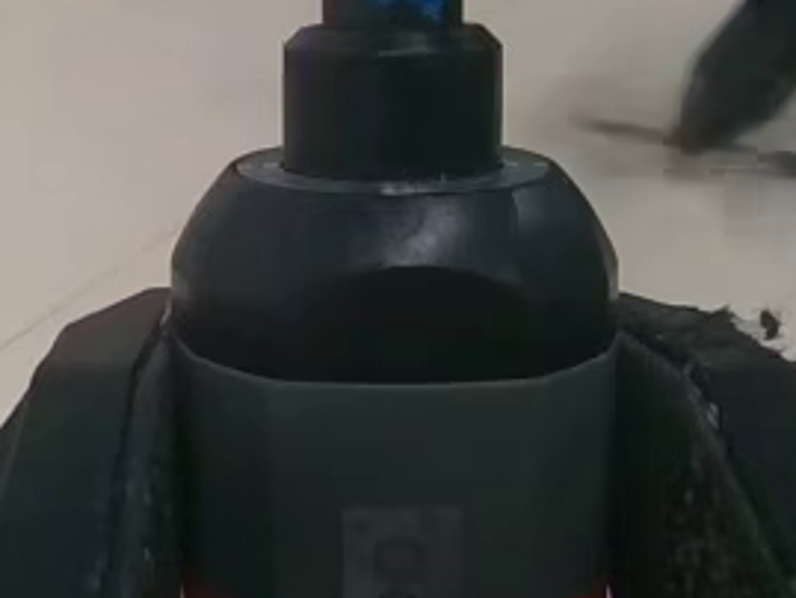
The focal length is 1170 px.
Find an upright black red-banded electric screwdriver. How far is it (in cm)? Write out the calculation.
Location: (392, 484)
Edges: (173, 370), (614, 370)
Apparent size = 614 - 173 = 441 px
True size ≈ 3.1 cm
Depth = focal length * true size / apparent size = 1170 * 3.1 / 441 = 8.2 cm
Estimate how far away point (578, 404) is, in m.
0.080
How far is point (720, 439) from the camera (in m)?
0.071
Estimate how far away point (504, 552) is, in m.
0.079
